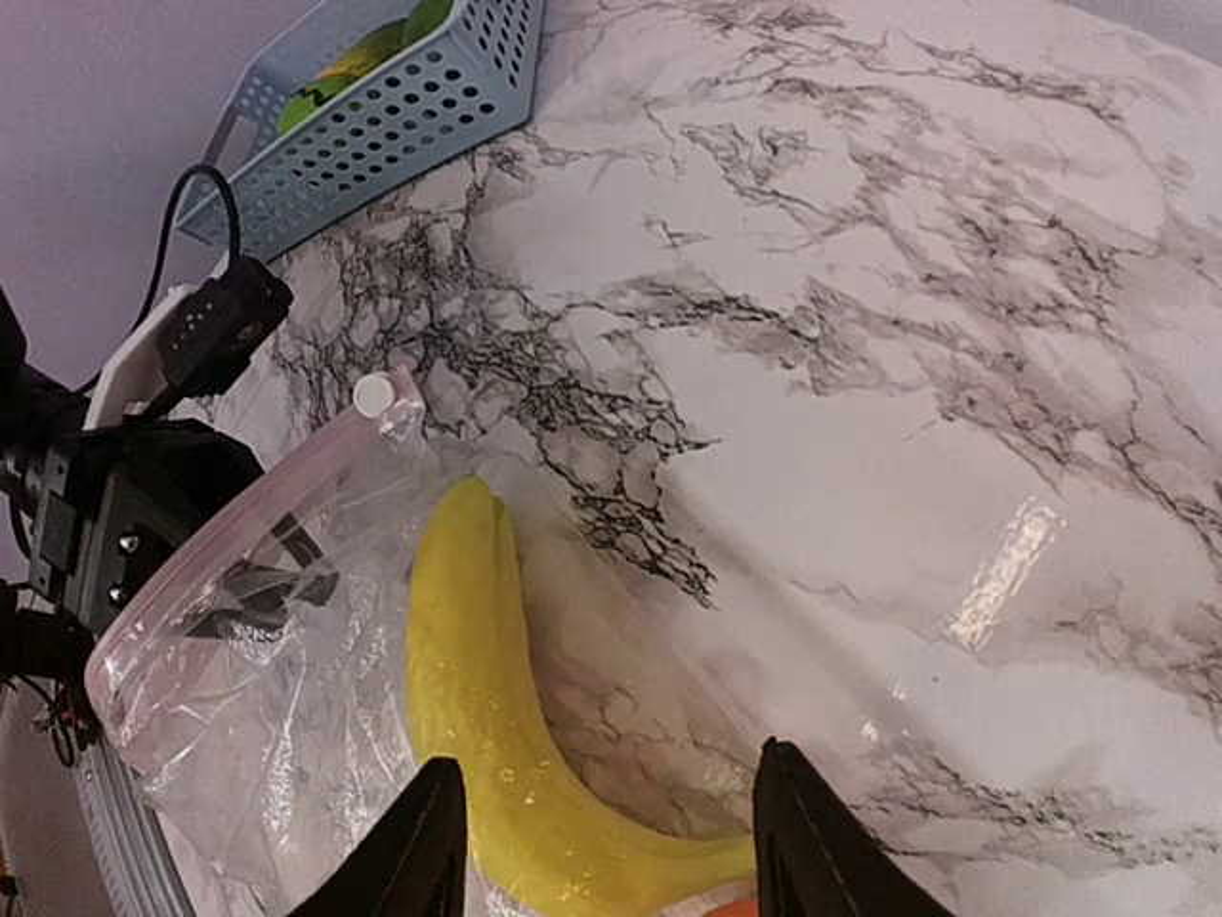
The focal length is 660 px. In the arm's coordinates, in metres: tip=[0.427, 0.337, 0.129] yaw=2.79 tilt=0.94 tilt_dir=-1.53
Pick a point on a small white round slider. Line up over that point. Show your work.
Small white round slider: pixel (375, 390)
Spot straight below the gripper: (774, 741)
Offset right in the image ≈ -0.111 m
Offset up in the image ≈ 0.119 m
Image right, in the arm's axes = (cos(yaw), sin(yaw)) = (cos(2.79), sin(2.79)) = (-0.939, 0.344)
Image up, in the arm's axes = (-sin(yaw), cos(yaw)) = (-0.344, -0.939)
Move = offset right · image right + offset up · image up = -0.111 · (-0.939, 0.344) + 0.119 · (-0.344, -0.939) = (0.063, -0.150) m
Target = tip + move = (0.427, 0.337) + (0.063, -0.150) = (0.490, 0.187) m
Length of the move = √(0.063² + (-0.150)²) = 0.163 m
Lined up to begin with (within 0.02 m)? 0.163 ≥ 0.02, so no
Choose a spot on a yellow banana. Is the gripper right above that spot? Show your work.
Yellow banana: pixel (562, 851)
Spot straight below the gripper: (774, 741)
Offset right in the image ≈ -0.043 m
Offset up in the image ≈ -0.027 m
Image right, in the arm's axes = (cos(yaw), sin(yaw)) = (cos(2.79), sin(2.79)) = (-0.939, 0.344)
Image up, in the arm's axes = (-sin(yaw), cos(yaw)) = (-0.344, -0.939)
Move = offset right · image right + offset up · image up = -0.043 · (-0.939, 0.344) + (-0.027) · (-0.344, -0.939) = (0.050, 0.011) m
Target = tip + move = (0.427, 0.337) + (0.050, 0.011) = (0.477, 0.348) m
Length of the move = √(0.050² + 0.011²) = 0.051 m
Lined up (within 0.02 m)? 0.051 ≥ 0.02, so no
